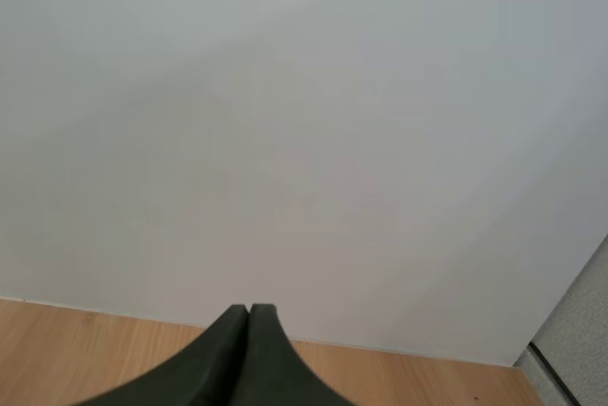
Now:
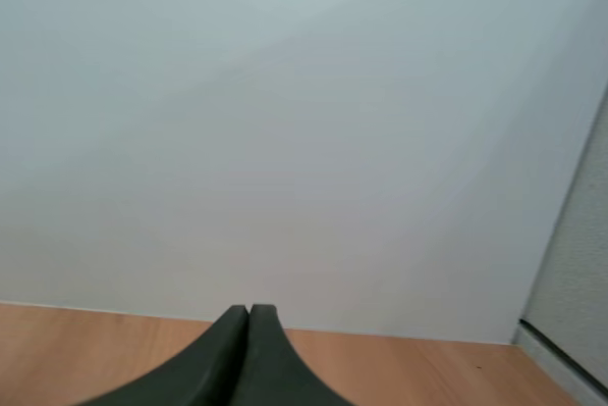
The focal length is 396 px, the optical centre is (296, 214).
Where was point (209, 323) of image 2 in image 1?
[189, 327]
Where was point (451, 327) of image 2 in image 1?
[452, 347]
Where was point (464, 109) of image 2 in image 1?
[516, 120]
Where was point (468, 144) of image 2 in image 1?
[512, 161]
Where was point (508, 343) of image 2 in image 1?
[511, 365]
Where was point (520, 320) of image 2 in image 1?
[529, 344]
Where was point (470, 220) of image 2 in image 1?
[495, 245]
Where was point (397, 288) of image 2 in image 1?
[400, 306]
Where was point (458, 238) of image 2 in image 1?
[478, 262]
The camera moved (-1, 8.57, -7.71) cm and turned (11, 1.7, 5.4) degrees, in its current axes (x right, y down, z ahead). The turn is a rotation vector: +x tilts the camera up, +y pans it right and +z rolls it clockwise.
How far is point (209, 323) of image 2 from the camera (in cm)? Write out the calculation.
Same point in image 1: (189, 327)
Lens distortion: small
With the camera's turn undone = (189, 327) rotated by (-11, -1.7, -5.4) degrees = (183, 428)
Parallax in y = 428 − 323 = 105 px
Pixels from centre = 428 − 214 = 214 px
Depth = (focal length × move down − pixels from centre × move ahead) ÷ parallax = (396 × 8.57 − 214 × (-7.71)) ÷ 105 = (3393.72 − (-1649.94)) ÷ 105 = 5043.66 ÷ 105 = 48.0 cm
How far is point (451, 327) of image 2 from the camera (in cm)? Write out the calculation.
Same point in image 1: (452, 347)
Lens distortion: small
With the camera's turn undone = (452, 347) rotated by (-11, -1.7, -5.4) degrees = (467, 420)
Parallax in y = 420 − 327 = 93 px
Pixels from centre = 420 − 214 = 206 px
Depth = (focal length × move down − pixels from centre × move ahead) ÷ parallax = (396 × 8.57 − 206 × (-7.71)) ÷ 93 = (3393.72 − (-1588.26)) ÷ 93 = 4981.98 ÷ 93 = 53.6 cm
